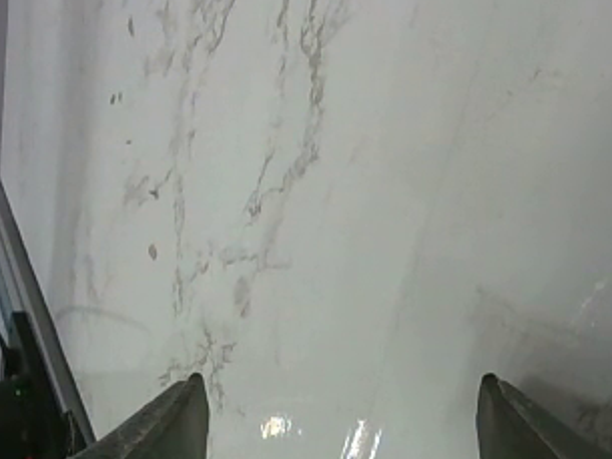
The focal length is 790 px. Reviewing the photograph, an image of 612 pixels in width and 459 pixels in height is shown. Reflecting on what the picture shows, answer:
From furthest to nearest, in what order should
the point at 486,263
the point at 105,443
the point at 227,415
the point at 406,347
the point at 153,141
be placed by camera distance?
1. the point at 153,141
2. the point at 227,415
3. the point at 406,347
4. the point at 486,263
5. the point at 105,443

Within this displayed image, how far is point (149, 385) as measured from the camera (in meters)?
0.342

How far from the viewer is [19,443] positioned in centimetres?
50.7

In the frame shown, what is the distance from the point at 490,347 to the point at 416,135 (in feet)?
0.168

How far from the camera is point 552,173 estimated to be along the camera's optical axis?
0.138 m

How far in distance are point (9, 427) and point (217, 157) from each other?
1.045 ft

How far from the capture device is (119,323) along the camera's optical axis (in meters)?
0.383

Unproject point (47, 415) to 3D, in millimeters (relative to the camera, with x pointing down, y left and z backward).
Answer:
(120, 164, -502)

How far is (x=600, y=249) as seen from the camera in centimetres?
12.8

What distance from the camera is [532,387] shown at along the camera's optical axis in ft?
0.464

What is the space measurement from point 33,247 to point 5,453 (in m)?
0.154

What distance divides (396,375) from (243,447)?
94 millimetres

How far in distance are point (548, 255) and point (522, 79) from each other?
0.033 m

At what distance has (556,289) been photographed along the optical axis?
13.7 cm

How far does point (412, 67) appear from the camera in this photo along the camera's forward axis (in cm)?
17.6

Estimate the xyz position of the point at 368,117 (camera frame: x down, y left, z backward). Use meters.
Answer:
(-0.027, -0.015, -0.192)

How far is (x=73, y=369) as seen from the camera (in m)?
0.473

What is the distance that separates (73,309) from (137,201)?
0.145 m

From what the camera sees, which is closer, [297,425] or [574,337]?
[574,337]

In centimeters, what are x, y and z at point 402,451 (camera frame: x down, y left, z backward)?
(5.2, -2.2, -17.7)

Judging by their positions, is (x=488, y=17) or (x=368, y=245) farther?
(x=368, y=245)

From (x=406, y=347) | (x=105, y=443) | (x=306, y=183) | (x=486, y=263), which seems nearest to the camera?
(x=105, y=443)

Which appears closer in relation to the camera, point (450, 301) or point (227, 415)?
point (450, 301)
